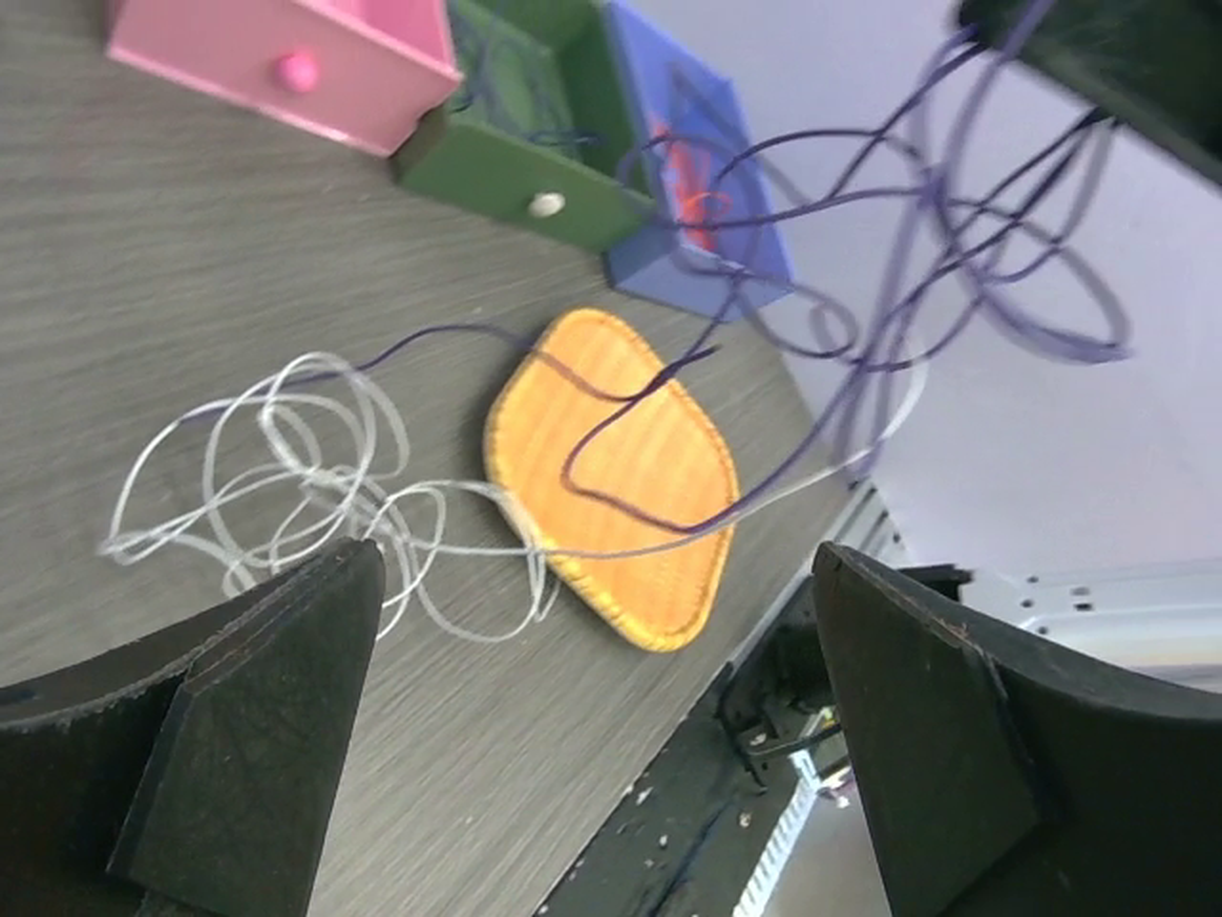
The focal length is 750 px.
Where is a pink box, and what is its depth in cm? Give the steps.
Pixel: (350, 71)
Edge pixels: (163, 78), (461, 78)
Size in the image = 461 - 163 = 298 px
Real size: about 14.4 cm
Distance = focal length * real size / size in the image = 750 * 14.4 / 298 = 36.2 cm
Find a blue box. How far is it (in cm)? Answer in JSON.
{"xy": [676, 96], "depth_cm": 70.4}
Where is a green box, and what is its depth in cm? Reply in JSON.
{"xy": [548, 81], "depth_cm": 60.4}
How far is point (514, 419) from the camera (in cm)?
42.6
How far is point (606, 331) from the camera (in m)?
0.517
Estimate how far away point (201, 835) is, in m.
0.082
